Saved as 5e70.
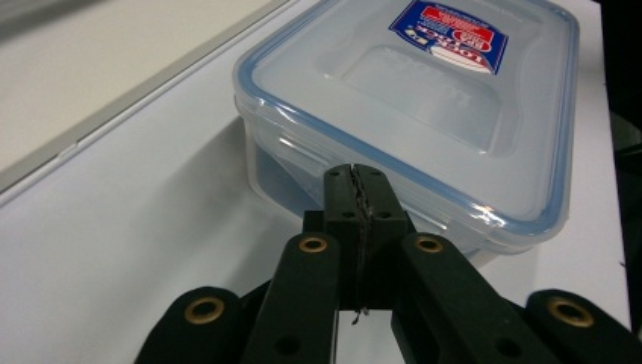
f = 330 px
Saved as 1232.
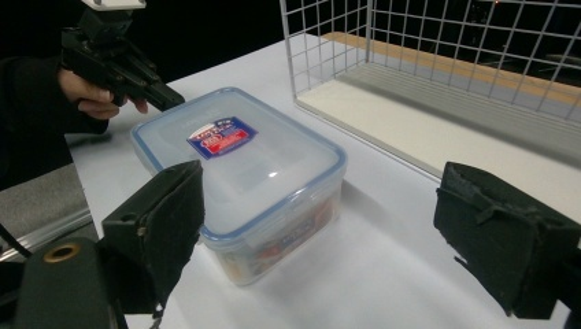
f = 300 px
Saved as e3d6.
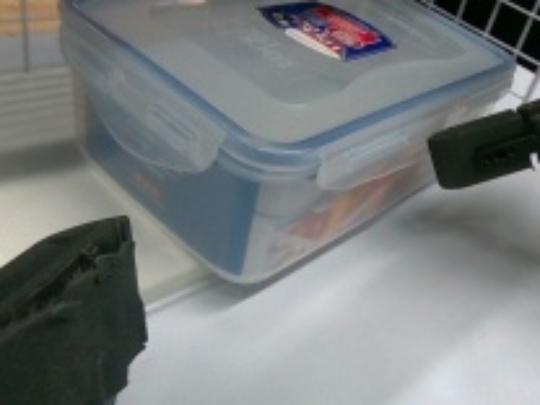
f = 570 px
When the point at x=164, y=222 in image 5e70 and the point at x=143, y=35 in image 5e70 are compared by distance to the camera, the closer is the point at x=164, y=222 in image 5e70.
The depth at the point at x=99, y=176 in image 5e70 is 0.16 m.
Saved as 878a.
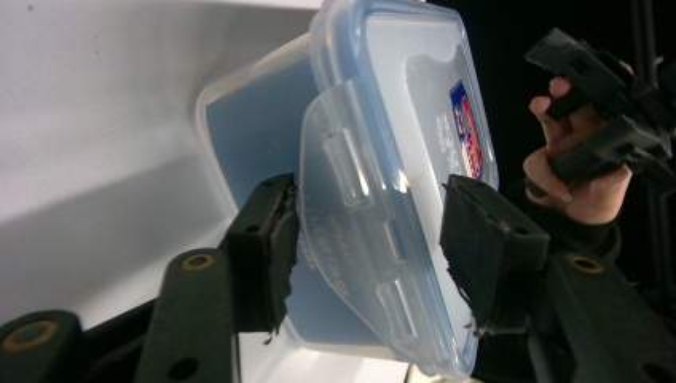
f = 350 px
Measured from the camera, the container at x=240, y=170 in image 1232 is 0.23 m away.
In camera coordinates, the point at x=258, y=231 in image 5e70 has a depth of 0.16 m.
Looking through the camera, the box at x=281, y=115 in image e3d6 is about 0.20 m away.
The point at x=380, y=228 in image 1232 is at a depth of 0.25 m.
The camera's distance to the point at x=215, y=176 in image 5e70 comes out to 0.17 m.
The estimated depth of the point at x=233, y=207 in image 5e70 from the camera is 0.16 m.
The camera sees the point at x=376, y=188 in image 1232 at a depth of 0.29 m.
